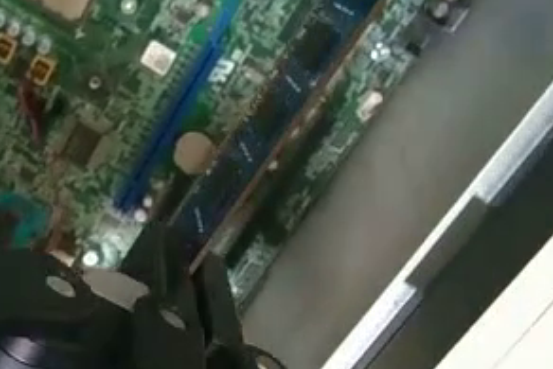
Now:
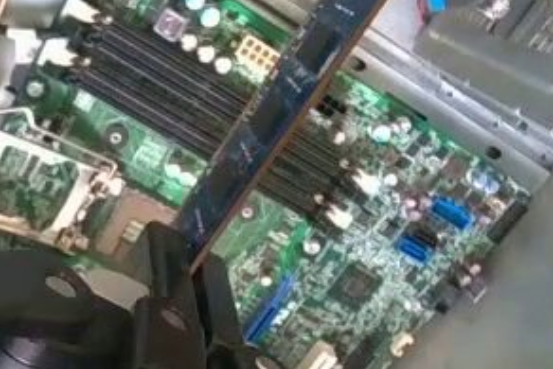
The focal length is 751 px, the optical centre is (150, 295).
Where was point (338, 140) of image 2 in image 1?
out of view
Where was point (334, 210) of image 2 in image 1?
out of view
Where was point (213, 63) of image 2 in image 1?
out of view
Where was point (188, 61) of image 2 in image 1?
out of view
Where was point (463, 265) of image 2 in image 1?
out of view
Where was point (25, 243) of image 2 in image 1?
out of view
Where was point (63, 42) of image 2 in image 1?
out of view
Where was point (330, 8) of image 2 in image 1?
out of view
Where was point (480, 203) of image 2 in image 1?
out of view
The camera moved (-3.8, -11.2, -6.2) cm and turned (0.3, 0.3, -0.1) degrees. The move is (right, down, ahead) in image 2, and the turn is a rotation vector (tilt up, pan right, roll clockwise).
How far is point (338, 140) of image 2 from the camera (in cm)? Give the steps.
Match in image 1: out of view, so can't triangulate
Estimated depth ≈ 34.7 cm
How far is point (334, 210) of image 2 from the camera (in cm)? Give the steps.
Match in image 1: out of view, so can't triangulate
Estimated depth ≈ 35.8 cm
